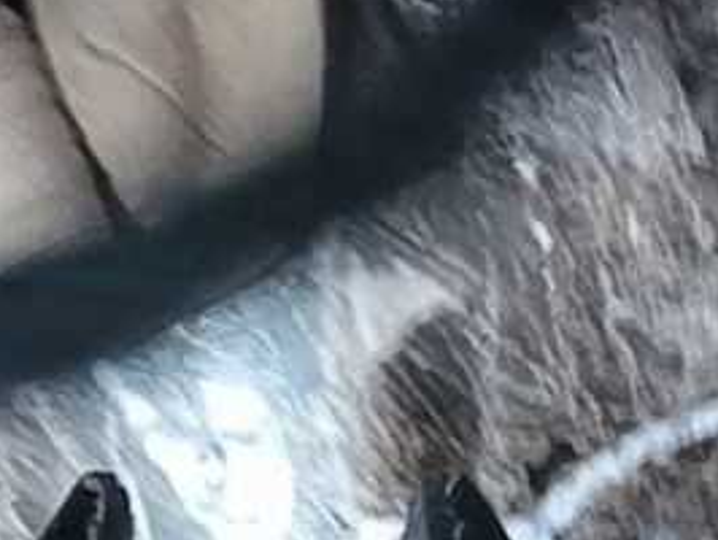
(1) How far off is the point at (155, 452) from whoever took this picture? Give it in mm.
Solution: 143 millimetres
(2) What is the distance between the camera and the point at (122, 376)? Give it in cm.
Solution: 14.4 centimetres
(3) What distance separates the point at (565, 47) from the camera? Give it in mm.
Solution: 129 millimetres
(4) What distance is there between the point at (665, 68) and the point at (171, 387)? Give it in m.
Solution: 0.089 metres
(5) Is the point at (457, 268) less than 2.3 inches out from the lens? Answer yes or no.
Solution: No
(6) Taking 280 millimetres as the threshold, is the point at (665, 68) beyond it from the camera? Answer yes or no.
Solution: No
